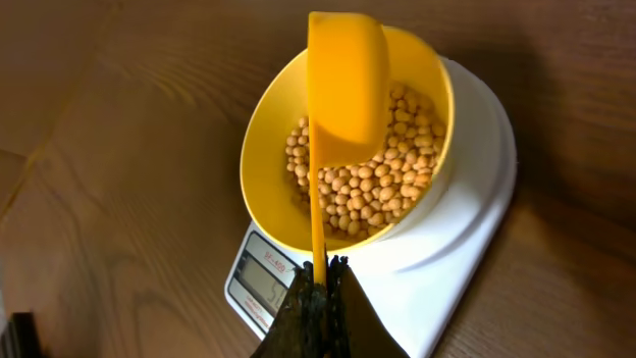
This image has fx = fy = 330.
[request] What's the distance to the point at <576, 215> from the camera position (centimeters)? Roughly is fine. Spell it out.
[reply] Seventeen centimetres
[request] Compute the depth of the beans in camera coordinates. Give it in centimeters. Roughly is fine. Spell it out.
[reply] Eighteen centimetres
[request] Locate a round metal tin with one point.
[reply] Not in the image
